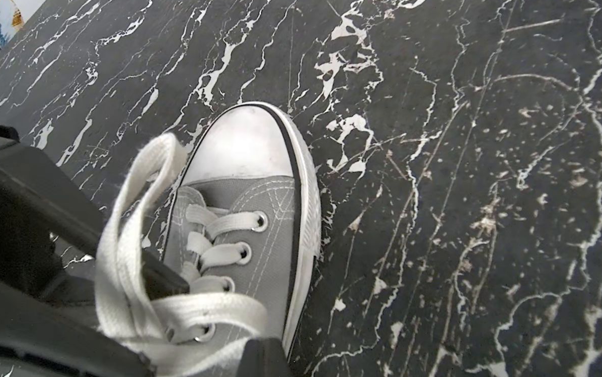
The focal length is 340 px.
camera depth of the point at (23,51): 402 mm
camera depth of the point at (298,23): 275 mm
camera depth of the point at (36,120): 323 mm
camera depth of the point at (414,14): 247 mm
